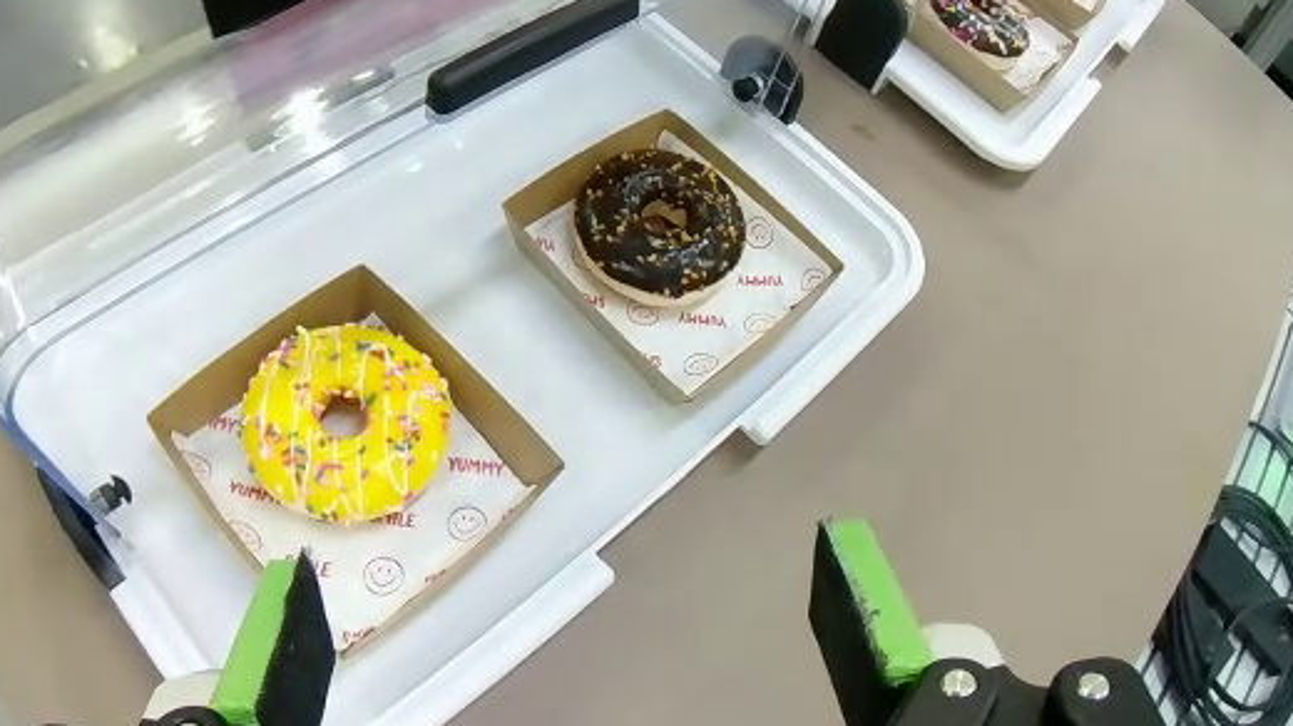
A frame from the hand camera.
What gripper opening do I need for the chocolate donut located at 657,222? 9.3 cm
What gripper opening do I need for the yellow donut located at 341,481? 9.2 cm
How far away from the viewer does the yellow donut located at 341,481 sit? 37.6 cm
